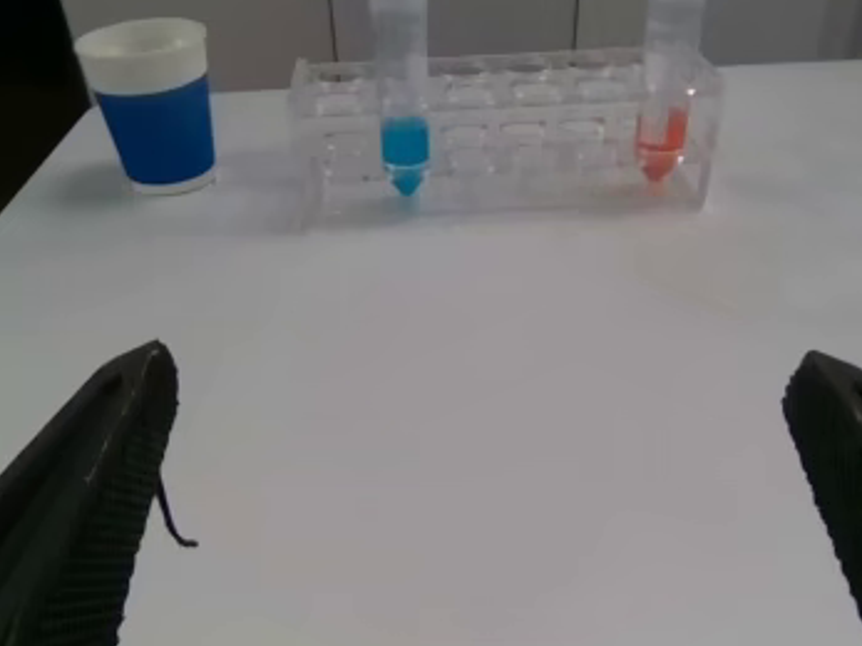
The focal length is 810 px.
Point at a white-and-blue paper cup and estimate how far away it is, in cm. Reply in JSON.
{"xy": [140, 55], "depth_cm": 45.4}
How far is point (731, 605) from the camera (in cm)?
26.4
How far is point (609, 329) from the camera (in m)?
0.383
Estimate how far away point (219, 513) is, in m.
0.306
